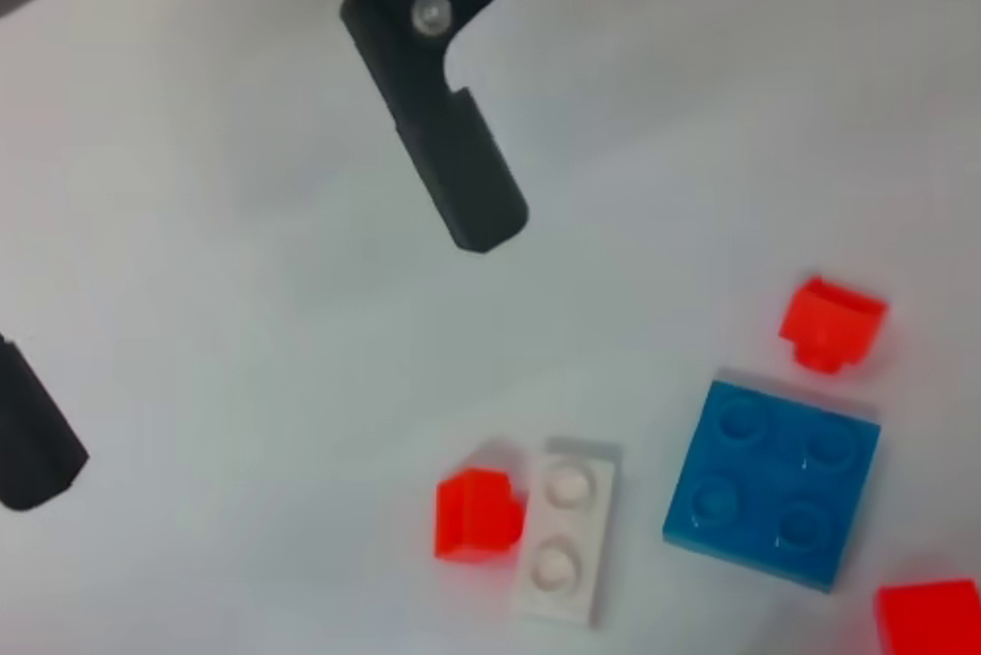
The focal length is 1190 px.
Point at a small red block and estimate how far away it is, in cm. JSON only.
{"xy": [830, 323], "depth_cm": 22.0}
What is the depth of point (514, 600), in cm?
22.7
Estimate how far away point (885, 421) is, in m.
0.224
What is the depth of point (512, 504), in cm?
23.0
